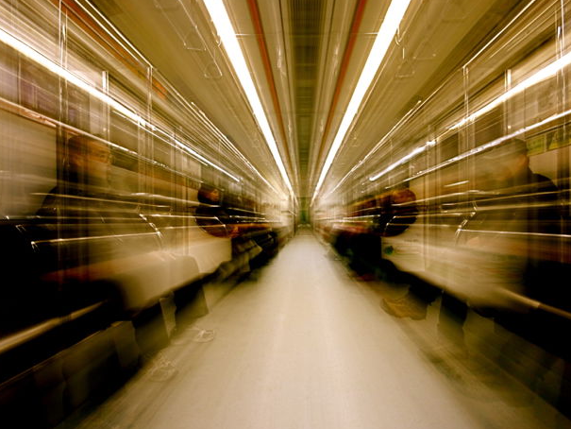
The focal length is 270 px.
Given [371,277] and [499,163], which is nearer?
[499,163]

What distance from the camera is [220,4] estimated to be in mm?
1952

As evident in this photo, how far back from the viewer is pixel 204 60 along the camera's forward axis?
9.00 ft

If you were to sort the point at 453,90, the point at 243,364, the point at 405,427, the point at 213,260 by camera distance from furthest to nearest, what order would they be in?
the point at 213,260 > the point at 453,90 > the point at 243,364 > the point at 405,427

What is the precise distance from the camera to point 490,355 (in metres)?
1.72

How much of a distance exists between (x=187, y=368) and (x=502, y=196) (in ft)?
9.44

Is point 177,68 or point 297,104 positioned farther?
point 297,104

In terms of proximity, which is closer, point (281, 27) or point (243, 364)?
point (243, 364)

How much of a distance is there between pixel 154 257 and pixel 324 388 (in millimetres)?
1689

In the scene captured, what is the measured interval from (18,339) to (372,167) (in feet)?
19.9

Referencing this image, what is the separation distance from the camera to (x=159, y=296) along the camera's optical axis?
6.83ft

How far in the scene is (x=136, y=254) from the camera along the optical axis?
2.35m

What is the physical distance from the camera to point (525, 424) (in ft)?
3.87

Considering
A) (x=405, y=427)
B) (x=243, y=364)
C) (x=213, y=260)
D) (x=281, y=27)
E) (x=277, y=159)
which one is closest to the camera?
(x=405, y=427)

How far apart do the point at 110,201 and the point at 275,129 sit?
3.12m

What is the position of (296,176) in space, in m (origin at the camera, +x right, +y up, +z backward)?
(0.49, 1.54, -10.86)

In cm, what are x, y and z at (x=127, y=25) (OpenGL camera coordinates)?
(-129, 156, -233)

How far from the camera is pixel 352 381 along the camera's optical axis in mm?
1559

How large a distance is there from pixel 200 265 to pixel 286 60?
2.43 meters

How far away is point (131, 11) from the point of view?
2.18 meters

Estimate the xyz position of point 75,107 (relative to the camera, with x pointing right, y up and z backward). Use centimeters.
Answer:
(-157, 80, -214)

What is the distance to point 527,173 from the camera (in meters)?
2.13

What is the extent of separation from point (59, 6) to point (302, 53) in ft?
6.02
